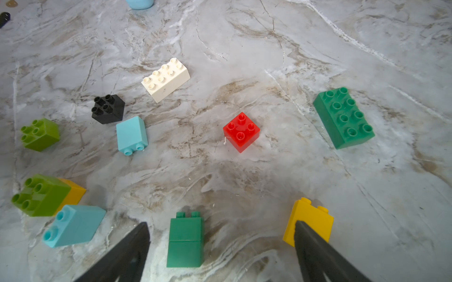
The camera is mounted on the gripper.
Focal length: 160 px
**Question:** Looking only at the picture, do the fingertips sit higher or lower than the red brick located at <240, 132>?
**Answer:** lower

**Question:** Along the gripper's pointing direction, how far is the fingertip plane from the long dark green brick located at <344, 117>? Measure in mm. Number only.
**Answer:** 105

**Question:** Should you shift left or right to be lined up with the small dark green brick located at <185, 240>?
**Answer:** left

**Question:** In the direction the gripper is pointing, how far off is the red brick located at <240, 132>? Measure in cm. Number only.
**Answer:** 10.1

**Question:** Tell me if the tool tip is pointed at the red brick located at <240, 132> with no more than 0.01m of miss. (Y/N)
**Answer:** N

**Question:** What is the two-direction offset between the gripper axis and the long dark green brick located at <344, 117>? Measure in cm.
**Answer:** right 13.2 and up 3.1

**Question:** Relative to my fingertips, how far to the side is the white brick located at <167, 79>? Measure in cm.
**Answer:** left 8.3

